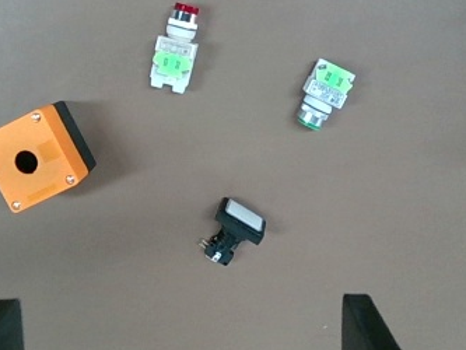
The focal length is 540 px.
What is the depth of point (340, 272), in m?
0.56
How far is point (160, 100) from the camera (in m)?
0.54
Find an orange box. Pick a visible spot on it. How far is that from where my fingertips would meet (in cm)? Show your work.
Where the fingertips would meet: pixel (185, 309), depth ≈ 16.4 cm
Orange box: pixel (37, 157), depth ≈ 49.0 cm
Ahead = object depth - fingertip depth = 49.0 - 16.4 = 32.6 cm
Right of the fingertips ≈ -15.5 cm
Down from the fingertips ≈ -1.4 cm
Straight-line distance = √(ahead² + right² + down²) = √(32.6² + (-15.5)² + (-1.4)²) = 36.1 cm
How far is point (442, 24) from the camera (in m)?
0.52
